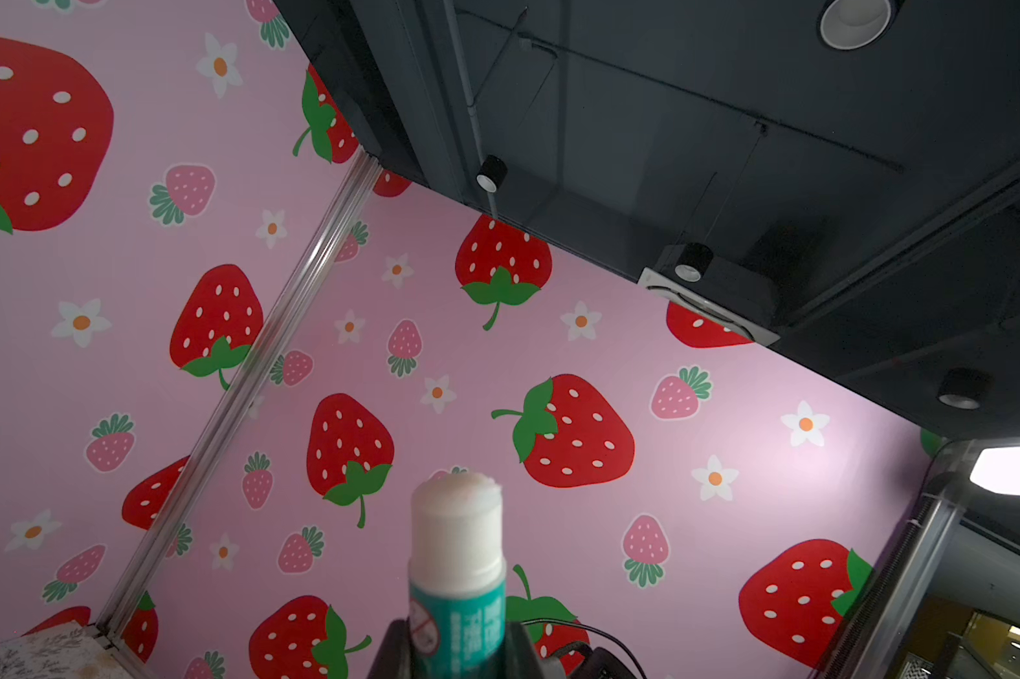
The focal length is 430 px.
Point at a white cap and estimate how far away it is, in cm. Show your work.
Position in the image: (455, 506)
Opposite edges: (411, 534), (501, 534)
Apparent size = 501 - 411 = 90 px
True size: about 1.5 cm
Distance = focal length * true size / apparent size = 430 * 1.5 / 90 = 7.2 cm
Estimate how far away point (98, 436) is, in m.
0.634
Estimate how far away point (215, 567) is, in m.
0.761
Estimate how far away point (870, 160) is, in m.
2.087
